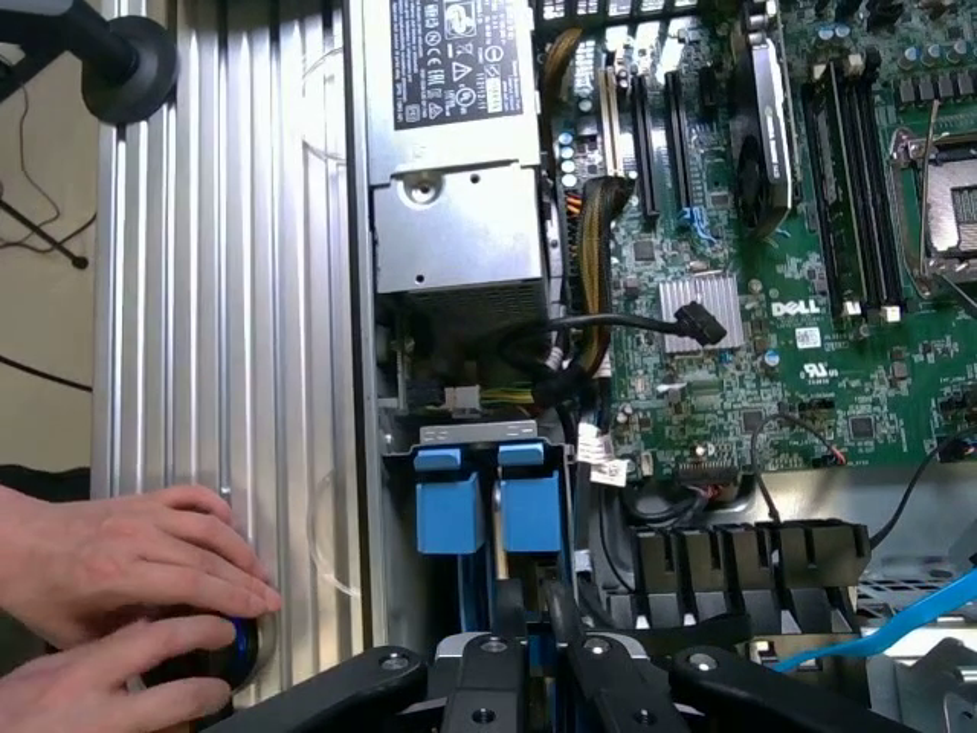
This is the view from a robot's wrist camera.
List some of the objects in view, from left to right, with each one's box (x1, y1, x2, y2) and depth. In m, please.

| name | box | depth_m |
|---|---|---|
| metal server chassis | [93, 0, 365, 706] | 0.425 |
| blue plastic latch | [414, 447, 461, 472] | 0.221 |
| blue plastic latch | [417, 473, 484, 554] | 0.224 |
| blue plastic latch | [498, 441, 545, 467] | 0.217 |
| blue plastic latch | [501, 472, 562, 553] | 0.221 |
| green motherboard | [556, 0, 977, 478] | 0.337 |
| silver heat sink | [659, 276, 745, 354] | 0.345 |
| black cable connector | [675, 301, 727, 347] | 0.293 |
| blue cable | [772, 570, 977, 672] | 0.210 |

